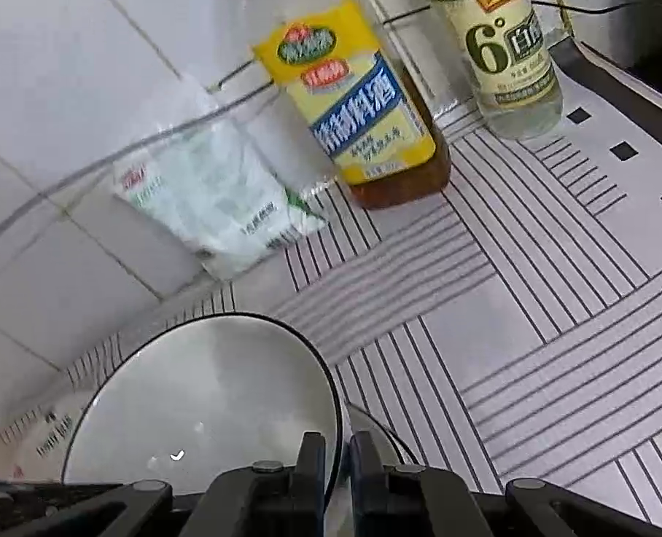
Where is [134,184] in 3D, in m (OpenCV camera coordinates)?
(-0.142, -0.063, 0.372)

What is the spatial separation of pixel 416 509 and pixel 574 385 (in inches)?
7.64

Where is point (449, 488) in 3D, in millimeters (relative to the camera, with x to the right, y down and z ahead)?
(21, 38, 87)

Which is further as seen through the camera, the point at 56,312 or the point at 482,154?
the point at 56,312

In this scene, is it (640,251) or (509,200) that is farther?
(509,200)

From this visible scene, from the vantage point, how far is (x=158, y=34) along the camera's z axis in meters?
0.34

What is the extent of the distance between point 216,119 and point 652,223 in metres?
0.29

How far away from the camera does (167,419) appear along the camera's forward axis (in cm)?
18.9

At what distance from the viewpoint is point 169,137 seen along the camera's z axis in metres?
0.36

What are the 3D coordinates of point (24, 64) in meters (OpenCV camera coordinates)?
(-0.214, -0.150, 0.317)

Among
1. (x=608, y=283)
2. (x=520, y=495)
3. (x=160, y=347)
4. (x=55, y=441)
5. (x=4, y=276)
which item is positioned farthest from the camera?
(x=4, y=276)

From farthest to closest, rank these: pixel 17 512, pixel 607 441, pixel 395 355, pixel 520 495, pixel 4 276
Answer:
pixel 4 276 > pixel 395 355 > pixel 607 441 > pixel 17 512 > pixel 520 495

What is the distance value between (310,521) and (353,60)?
0.900ft

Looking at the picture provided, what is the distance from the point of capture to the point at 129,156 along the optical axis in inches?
14.52

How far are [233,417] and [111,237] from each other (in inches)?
11.65

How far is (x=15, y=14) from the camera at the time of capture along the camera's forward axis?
29.3 centimetres

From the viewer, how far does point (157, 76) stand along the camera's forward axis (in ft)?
1.18

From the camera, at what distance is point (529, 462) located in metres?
0.24

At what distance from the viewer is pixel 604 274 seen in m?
0.28

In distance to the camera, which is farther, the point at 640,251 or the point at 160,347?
the point at 640,251

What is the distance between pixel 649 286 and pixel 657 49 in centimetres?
32.1

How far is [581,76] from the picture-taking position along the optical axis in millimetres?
385

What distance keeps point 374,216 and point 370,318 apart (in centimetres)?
9.3
